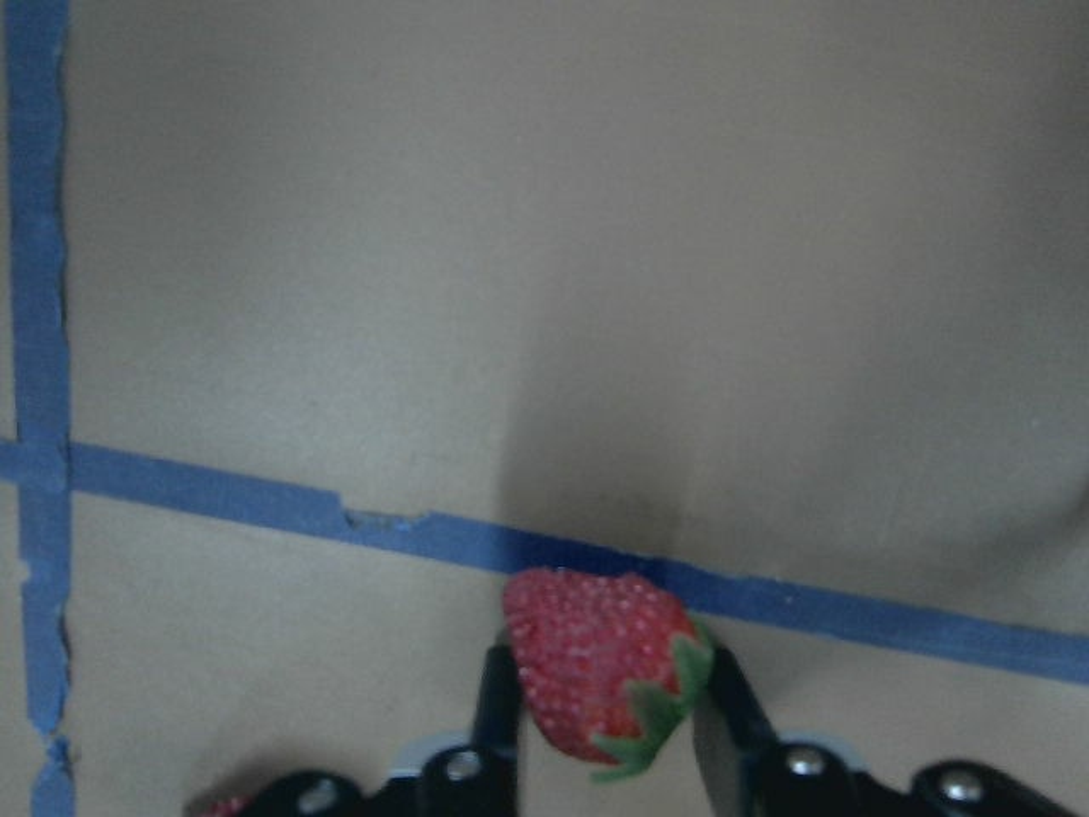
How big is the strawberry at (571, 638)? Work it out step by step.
Actual span ≈ 3.7 cm
Opposite edges: (505, 588), (680, 721)
Span in pixels = √((680 − 505)² + (721 − 588)²) = 220 px
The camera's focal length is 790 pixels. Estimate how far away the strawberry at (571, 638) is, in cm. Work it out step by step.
Depth = focal length × actual span ÷ span in pixels = 790 × 3.7 ÷ 220 = 13.3 cm
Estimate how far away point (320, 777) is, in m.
0.107
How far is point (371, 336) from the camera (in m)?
0.131
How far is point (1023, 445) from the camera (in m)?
0.132
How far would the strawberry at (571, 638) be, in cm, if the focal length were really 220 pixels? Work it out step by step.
Depth = focal length × actual span ÷ span in pixels = 220 × 3.7 ÷ 220 = 3.7 cm
